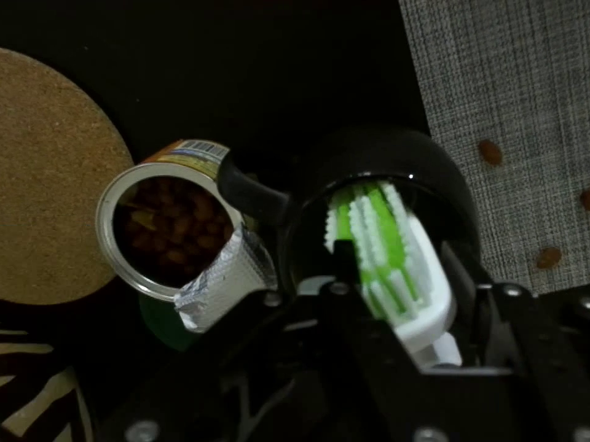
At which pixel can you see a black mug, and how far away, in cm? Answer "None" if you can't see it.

(392,150), 18.7 centimeters

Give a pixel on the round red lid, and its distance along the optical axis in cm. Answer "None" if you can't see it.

None

